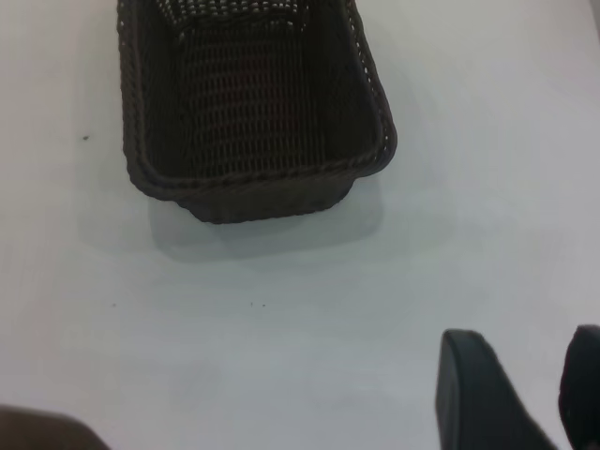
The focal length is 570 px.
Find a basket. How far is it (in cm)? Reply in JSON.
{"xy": [257, 114], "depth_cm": 54.3}
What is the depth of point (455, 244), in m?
0.50
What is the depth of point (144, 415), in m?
0.41
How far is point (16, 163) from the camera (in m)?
0.51
